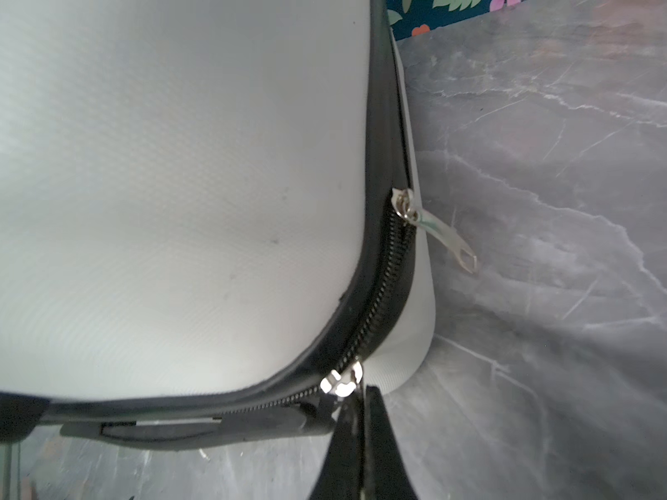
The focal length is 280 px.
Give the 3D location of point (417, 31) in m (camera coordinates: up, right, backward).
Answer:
(0.312, 0.128, -0.406)

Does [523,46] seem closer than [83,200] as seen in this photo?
No

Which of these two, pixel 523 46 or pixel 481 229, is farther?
pixel 523 46

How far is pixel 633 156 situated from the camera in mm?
160

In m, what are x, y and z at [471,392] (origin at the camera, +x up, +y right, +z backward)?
(-0.074, 0.077, -0.151)

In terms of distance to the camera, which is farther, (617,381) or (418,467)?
(418,467)

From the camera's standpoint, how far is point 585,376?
0.13m

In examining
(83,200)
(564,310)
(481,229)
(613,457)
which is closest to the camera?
(83,200)

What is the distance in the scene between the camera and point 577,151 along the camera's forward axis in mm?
183

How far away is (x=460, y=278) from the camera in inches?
7.32

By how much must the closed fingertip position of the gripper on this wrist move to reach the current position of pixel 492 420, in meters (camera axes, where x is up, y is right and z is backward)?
(-0.035, 0.074, -0.045)

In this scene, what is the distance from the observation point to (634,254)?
0.14m

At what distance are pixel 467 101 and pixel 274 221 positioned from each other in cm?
28.8

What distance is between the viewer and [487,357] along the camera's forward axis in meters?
0.15

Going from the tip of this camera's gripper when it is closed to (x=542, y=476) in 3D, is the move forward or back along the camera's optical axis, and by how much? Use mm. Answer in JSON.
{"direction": "forward", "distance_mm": 25}

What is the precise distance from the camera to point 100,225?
0.172 ft

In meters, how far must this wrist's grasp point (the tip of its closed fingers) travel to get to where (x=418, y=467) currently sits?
0.09

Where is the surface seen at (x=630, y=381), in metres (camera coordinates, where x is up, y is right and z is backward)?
(-0.057, 0.137, -0.117)

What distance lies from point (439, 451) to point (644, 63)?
0.971 feet

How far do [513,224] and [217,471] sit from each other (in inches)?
10.74

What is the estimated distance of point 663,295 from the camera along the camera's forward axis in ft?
0.41

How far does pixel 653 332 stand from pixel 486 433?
0.09 meters

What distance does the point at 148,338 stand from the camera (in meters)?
0.07

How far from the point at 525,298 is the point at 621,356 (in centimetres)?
4.7

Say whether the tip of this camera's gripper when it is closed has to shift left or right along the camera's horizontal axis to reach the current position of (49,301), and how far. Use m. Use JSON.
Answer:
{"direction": "left", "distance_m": 0.059}

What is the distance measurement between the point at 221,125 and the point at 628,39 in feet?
1.10

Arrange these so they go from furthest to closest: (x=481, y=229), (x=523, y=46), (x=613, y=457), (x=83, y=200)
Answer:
(x=523, y=46)
(x=481, y=229)
(x=613, y=457)
(x=83, y=200)
